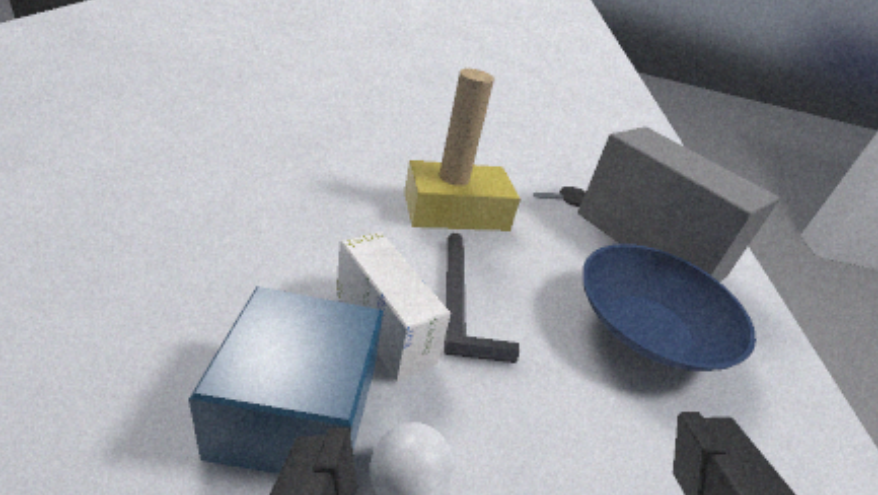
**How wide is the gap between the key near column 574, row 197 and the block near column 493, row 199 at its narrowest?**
3.1 centimetres

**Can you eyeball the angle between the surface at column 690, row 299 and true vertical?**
49°

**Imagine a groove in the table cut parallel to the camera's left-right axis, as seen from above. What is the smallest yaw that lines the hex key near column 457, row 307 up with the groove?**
89°

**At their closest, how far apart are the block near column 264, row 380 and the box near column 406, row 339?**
0.5 centimetres

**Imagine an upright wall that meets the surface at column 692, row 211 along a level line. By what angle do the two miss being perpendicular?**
90°

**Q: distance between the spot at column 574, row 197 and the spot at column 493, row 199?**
9.0 centimetres

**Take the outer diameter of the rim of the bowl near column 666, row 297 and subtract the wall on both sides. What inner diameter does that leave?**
8.3 centimetres

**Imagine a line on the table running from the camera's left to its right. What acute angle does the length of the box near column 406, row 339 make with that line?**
56°

